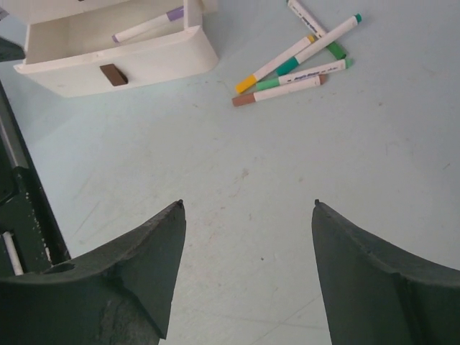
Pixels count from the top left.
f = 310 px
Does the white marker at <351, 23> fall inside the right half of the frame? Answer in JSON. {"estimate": "yes"}
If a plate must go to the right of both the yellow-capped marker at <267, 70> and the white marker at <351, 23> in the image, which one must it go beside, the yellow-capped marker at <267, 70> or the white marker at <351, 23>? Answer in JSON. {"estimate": "the white marker"}
